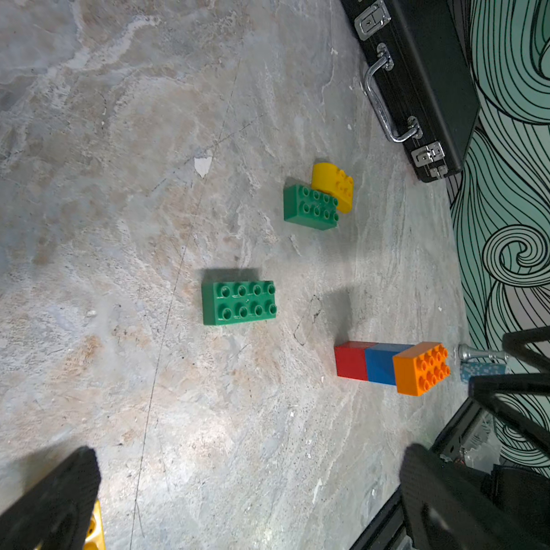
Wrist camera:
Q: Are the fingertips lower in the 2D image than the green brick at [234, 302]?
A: Yes.
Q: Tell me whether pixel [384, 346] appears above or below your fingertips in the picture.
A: Above.
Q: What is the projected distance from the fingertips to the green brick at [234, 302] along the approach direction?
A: About 15.5 cm.
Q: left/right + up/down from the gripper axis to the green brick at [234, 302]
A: 1.2 cm to the left, 4.1 cm down.
